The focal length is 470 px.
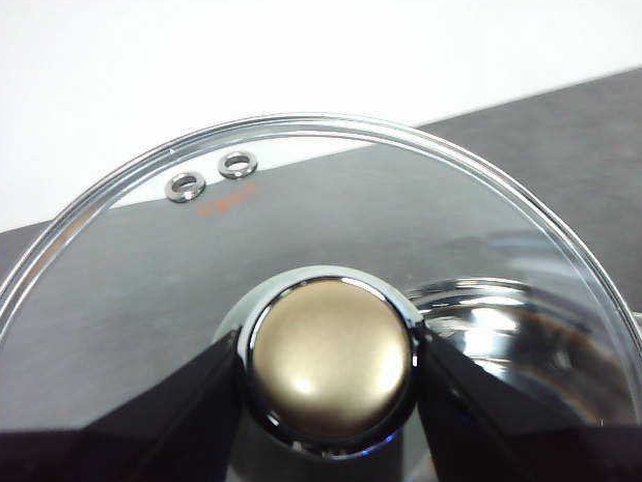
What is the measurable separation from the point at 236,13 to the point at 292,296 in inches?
24.58

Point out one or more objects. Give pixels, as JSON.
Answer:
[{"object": "glass lid", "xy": [302, 224]}]

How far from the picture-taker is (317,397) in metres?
0.100

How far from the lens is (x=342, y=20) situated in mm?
686

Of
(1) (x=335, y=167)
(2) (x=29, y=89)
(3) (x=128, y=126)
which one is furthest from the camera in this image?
(1) (x=335, y=167)

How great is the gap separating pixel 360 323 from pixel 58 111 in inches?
27.05

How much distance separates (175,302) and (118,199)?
456 mm

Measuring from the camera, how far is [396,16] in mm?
704

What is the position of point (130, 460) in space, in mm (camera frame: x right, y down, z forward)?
(-27, 31, 67)

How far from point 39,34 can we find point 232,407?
2.136 feet

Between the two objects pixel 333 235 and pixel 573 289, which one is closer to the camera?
pixel 573 289

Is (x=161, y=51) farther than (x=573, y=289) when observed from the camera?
Yes

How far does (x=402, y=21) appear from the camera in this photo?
71.2 centimetres

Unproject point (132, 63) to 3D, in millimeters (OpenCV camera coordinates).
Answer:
(-254, -239, 644)

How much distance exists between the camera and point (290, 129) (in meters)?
0.195

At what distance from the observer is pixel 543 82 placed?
2.864ft

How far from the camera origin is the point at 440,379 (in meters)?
0.100

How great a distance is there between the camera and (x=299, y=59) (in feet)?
2.317
